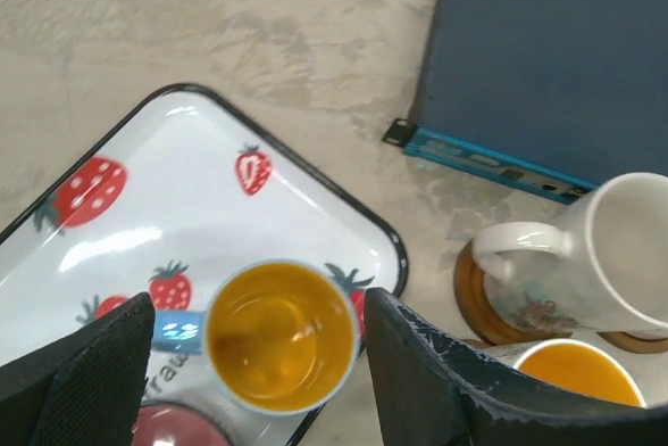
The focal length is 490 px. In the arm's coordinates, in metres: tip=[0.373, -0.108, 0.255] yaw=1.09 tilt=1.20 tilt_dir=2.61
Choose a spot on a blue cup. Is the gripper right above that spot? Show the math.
Blue cup: pixel (282, 336)
Spot straight below the gripper: (240, 361)
Error right in the picture ≈ 0.023 m
Error up in the picture ≈ 0.008 m
Picture right, in the arm's axes = (cos(yaw), sin(yaw)) = (cos(1.09), sin(1.09)) = (0.462, 0.887)
Picture up, in the arm's axes = (-sin(yaw), cos(yaw)) = (-0.887, 0.462)
Move = error right × picture right + error up × picture up = 0.023 × (0.462, 0.887) + 0.008 × (-0.887, 0.462) = (0.004, 0.024) m
Target = tip + move = (0.373, -0.108) + (0.004, 0.024) = (0.377, -0.084) m
Length of the move = √(0.004² + 0.024²) = 0.024 m
Lined up (within 0.02 m)? 0.024 ≥ 0.02, so no
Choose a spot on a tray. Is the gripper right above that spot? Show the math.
Tray: pixel (140, 199)
Spot straight below the gripper: (240, 361)
Error right in the picture ≈ -0.086 m
Error up in the picture ≈ 0.126 m
Picture right, in the arm's axes = (cos(yaw), sin(yaw)) = (cos(1.09), sin(1.09)) = (0.462, 0.887)
Picture up, in the arm's axes = (-sin(yaw), cos(yaw)) = (-0.887, 0.462)
Move = error right × picture right + error up × picture up = -0.086 × (0.462, 0.887) + 0.126 × (-0.887, 0.462) = (-0.151, -0.018) m
Target = tip + move = (0.373, -0.108) + (-0.151, -0.018) = (0.222, -0.126) m
Length of the move = √((-0.151)² + (-0.018)²) = 0.152 m
Lined up (within 0.02 m)? 0.152 ≥ 0.02, so no
